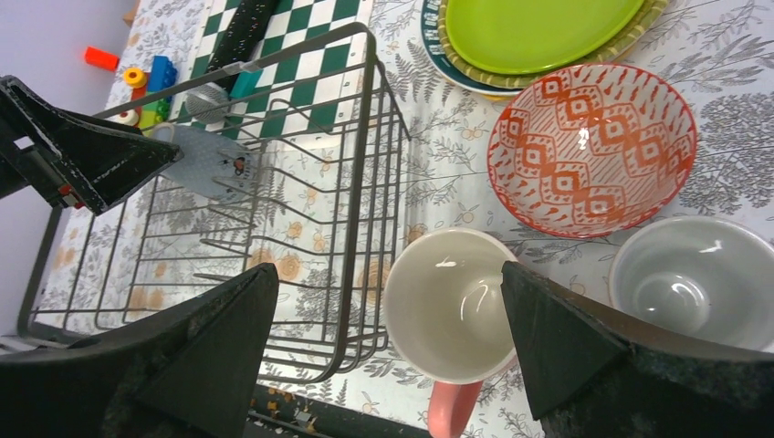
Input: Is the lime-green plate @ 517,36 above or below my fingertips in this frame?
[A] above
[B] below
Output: [A] above
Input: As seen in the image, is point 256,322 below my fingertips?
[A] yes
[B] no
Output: [A] yes
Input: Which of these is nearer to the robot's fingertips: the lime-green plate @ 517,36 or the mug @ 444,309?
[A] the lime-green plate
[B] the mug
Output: [B] the mug
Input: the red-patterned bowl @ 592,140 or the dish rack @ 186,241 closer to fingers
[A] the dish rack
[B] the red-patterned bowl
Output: [B] the red-patterned bowl
